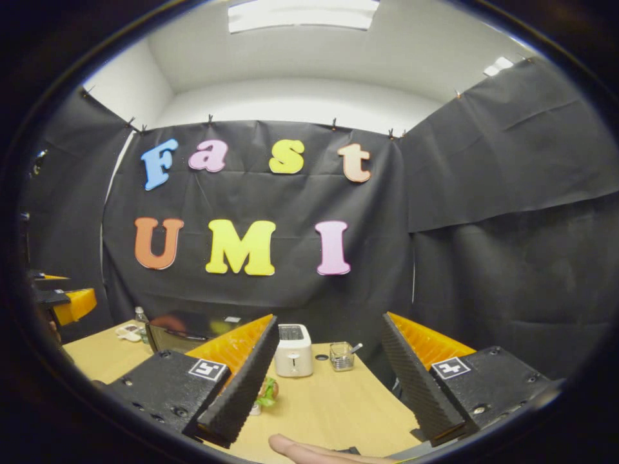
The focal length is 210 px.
the surface at (210, 194) z-depth:
102 centimeters.
the surface at (284, 215) camera distance:
107 centimeters.
depth at the surface at (477, 177):
60 centimeters.
depth order the surface at (367, 125) vs the surface at (205, 175) - farther:
The surface at (367, 125).
camera-to-surface at (299, 202) distance:
109 centimeters.
